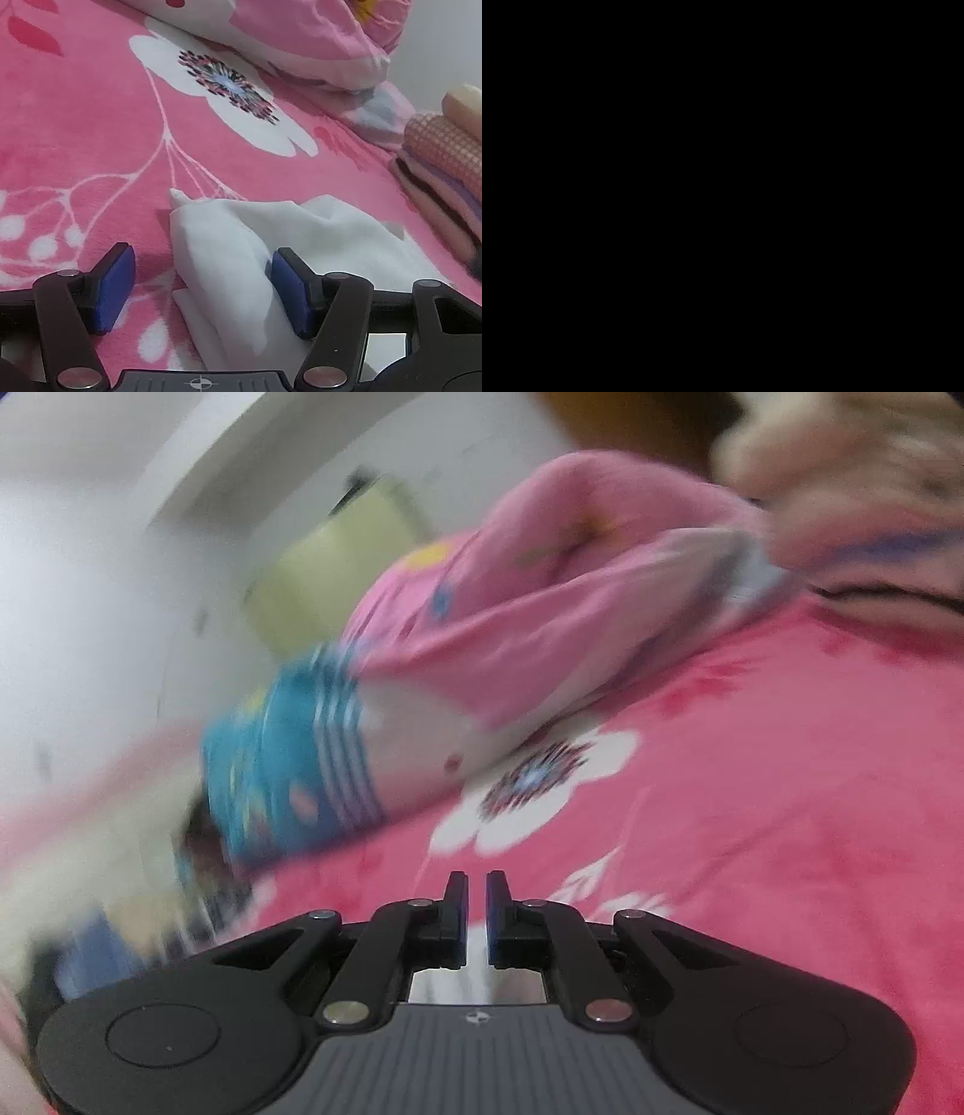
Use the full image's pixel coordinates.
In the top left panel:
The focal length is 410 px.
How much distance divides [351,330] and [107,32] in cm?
34.9

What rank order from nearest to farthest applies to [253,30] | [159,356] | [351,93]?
[159,356] → [253,30] → [351,93]

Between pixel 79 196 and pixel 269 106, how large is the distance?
1.162 ft

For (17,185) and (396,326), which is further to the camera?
(17,185)

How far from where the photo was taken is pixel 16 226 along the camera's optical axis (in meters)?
0.128

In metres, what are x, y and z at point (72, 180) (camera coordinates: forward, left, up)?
(0.166, 0.071, 0.006)

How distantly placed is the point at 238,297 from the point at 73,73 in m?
0.192

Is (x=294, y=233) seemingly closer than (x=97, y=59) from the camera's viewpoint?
Yes

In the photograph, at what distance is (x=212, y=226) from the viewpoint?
0.146m

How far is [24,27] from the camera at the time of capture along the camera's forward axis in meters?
0.250

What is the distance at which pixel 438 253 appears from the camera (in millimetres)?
484

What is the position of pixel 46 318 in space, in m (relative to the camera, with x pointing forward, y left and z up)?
(0.077, 0.040, -0.026)

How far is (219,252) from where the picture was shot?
13.7 cm

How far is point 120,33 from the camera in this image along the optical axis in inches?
14.21

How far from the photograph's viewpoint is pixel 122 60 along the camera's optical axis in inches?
12.40

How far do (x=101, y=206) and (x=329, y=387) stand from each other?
0.422 ft

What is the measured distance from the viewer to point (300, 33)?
0.476m

